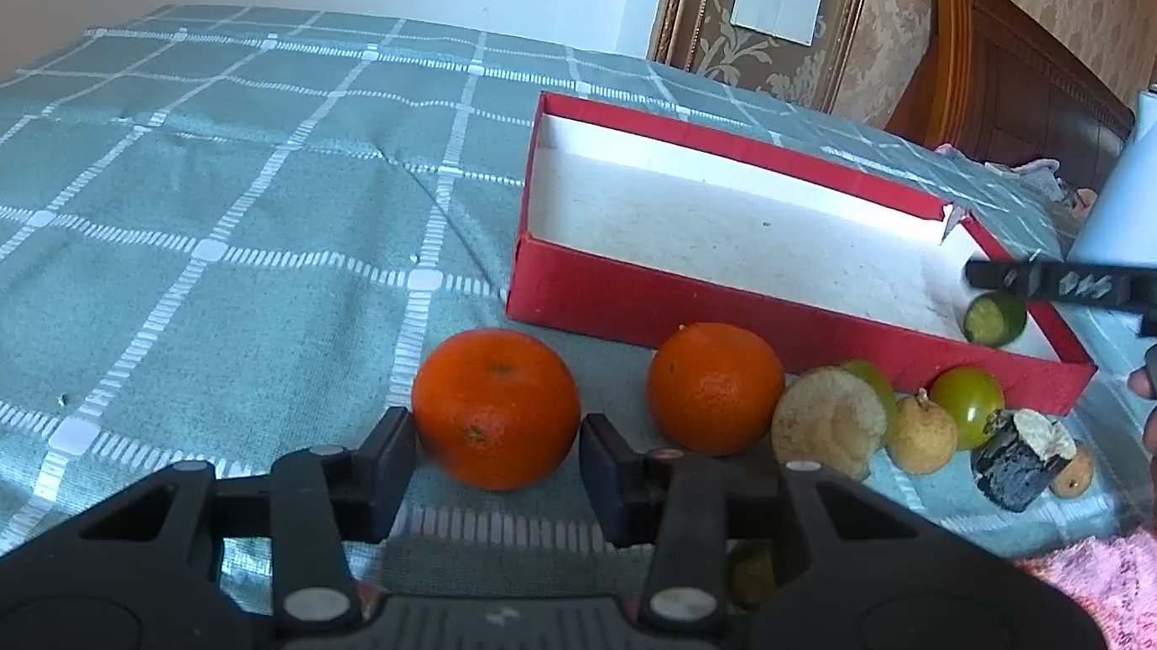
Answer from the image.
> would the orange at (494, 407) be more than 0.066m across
no
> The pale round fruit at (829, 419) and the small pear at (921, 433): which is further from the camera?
the small pear
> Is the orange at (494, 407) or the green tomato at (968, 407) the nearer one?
the orange
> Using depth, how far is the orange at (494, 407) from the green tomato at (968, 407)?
189mm
